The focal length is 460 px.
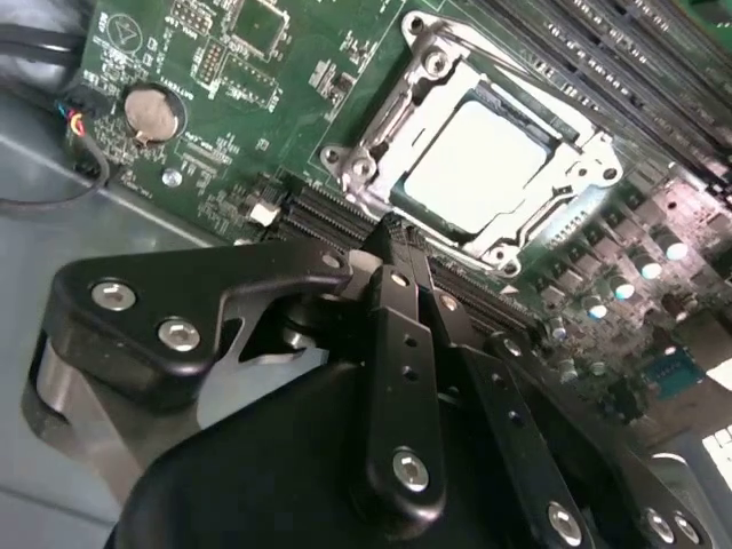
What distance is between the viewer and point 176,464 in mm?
56

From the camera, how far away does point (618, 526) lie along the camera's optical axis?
0.08m

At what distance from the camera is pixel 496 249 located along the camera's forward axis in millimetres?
194

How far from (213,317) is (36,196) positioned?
141mm

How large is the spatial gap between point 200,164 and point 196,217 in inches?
1.04

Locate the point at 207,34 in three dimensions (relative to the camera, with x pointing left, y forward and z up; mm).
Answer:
(55, 158, 83)

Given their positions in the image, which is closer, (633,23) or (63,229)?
(633,23)

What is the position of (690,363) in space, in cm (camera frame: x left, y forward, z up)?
(-16.0, 22.1, -4.5)

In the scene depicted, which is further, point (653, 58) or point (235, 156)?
point (235, 156)

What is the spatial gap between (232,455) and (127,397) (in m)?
0.02

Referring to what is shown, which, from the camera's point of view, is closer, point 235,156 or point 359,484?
point 359,484

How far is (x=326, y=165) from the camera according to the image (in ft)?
0.60

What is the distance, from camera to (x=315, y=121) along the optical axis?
0.568ft

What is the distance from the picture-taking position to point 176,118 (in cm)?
17.1

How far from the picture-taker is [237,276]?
89mm

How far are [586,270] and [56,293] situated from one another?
0.19 metres

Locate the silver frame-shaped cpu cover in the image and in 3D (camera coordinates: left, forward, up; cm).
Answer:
[486, 154], at (-4.6, 16.8, 4.4)

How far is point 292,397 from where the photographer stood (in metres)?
0.07
